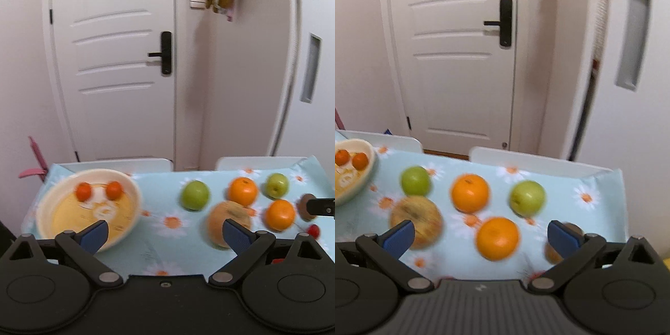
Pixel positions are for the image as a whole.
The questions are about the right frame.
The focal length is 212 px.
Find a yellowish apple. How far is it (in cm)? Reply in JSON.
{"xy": [421, 213], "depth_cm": 25.7}
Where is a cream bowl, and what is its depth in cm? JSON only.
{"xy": [362, 182], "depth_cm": 34.8}
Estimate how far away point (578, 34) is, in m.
0.304
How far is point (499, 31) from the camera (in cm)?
92.7
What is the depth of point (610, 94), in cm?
30.9
